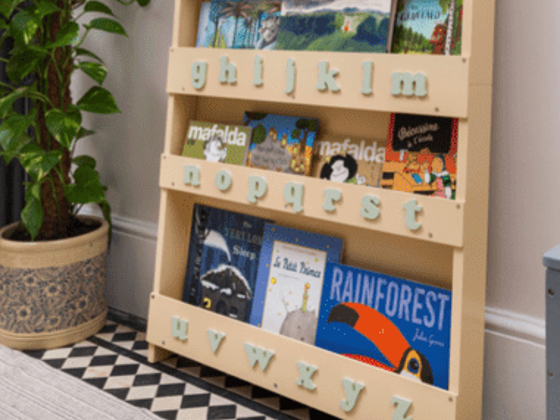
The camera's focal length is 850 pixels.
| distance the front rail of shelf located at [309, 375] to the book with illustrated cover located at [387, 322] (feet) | 0.6 |
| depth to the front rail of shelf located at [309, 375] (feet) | 5.0 |
